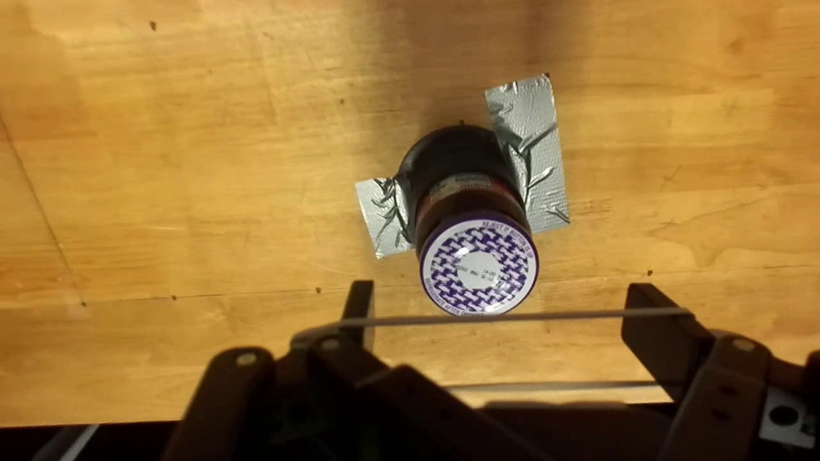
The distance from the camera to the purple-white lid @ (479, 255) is 246 mm.
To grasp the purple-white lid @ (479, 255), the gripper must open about 63 mm.
